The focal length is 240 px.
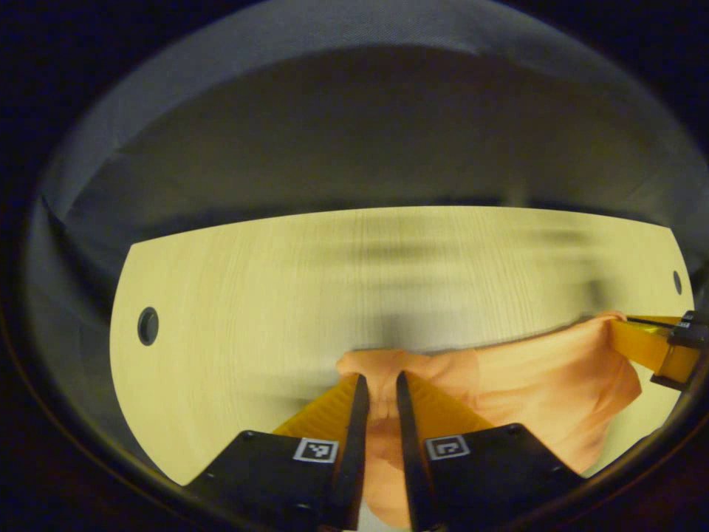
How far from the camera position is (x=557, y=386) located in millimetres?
136

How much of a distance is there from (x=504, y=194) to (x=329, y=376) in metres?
0.291

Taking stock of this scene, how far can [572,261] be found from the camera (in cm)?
19.9

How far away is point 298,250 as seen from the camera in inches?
10.47

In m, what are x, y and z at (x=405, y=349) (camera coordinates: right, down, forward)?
(0.044, 0.084, 0.195)

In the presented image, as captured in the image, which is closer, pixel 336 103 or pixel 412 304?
pixel 336 103

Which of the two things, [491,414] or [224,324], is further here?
[224,324]

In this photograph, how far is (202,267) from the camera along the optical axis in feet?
0.919

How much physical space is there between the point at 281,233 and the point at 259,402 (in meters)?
0.220

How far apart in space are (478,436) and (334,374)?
157 millimetres

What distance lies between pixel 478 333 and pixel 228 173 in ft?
1.049

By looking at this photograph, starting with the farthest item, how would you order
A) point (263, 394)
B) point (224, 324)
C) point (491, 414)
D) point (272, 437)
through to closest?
point (224, 324), point (263, 394), point (491, 414), point (272, 437)

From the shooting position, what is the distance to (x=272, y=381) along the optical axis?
0.197 meters

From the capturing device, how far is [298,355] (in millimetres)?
207

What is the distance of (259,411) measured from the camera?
0.181 meters

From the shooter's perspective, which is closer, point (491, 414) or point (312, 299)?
point (491, 414)

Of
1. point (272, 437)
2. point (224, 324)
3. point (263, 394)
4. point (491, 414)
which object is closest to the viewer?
point (272, 437)

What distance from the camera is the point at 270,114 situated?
152 millimetres

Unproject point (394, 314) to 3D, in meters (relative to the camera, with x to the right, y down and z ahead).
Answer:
(0.036, 0.051, 0.213)

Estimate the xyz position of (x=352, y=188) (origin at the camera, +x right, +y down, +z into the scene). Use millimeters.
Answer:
(-3, -94, 241)

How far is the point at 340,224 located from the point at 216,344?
0.216 meters

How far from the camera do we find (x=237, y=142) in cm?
17.9

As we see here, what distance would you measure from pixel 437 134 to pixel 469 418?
0.732ft
